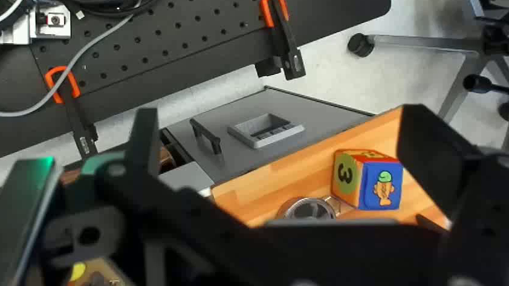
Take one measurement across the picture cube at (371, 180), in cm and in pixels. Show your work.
Physical size: about 10.5 cm
Endpoints: (331, 178), (402, 182)
Size in pixels = sqrt((402 - 331)^2 + (182 - 178)^2) = 71 px
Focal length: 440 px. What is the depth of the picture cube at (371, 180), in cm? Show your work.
Depth = focal length * physical size / size in pixels = 440 * 10.5 / 71 = 65.1 cm
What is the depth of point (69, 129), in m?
0.53
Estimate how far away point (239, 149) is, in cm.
83.5
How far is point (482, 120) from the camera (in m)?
1.50
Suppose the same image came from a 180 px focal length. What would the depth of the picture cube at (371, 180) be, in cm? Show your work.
Depth = focal length * physical size / size in pixels = 180 * 10.5 / 71 = 26.6 cm
